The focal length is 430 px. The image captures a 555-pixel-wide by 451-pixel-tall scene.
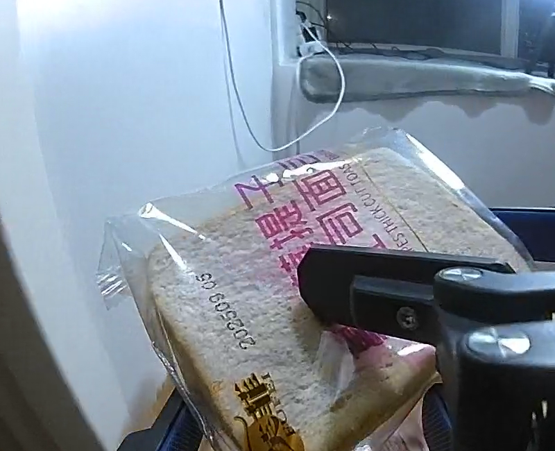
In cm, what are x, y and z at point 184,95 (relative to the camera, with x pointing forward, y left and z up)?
(34.8, 8.0, 11.2)

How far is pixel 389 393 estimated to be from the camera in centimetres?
9.5

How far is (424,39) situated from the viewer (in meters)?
1.378

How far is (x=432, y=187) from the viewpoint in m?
0.138

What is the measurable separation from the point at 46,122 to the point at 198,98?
22.5cm

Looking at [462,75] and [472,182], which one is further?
[472,182]

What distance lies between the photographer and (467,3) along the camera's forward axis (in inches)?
50.50

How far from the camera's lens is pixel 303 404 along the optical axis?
0.093 meters

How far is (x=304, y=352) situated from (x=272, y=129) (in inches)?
26.90

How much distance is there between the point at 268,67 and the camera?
695 millimetres

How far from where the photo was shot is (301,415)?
9.1 centimetres

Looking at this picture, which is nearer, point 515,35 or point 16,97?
point 16,97

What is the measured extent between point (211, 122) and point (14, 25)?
290 mm

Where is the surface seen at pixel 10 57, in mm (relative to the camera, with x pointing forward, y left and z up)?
(135, 105, 69)

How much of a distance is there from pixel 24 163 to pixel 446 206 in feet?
0.526

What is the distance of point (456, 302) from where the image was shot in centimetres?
6.1

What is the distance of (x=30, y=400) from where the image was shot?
0.182 metres

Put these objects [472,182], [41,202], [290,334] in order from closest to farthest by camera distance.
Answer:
[290,334], [41,202], [472,182]

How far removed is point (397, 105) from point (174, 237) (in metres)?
0.699

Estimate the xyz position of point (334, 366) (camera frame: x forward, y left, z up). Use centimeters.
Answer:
(9.8, -1.4, -3.4)

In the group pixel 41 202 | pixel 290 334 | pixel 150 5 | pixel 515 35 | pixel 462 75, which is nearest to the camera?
pixel 290 334

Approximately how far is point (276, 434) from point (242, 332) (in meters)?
0.026

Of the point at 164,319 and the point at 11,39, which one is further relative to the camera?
the point at 11,39
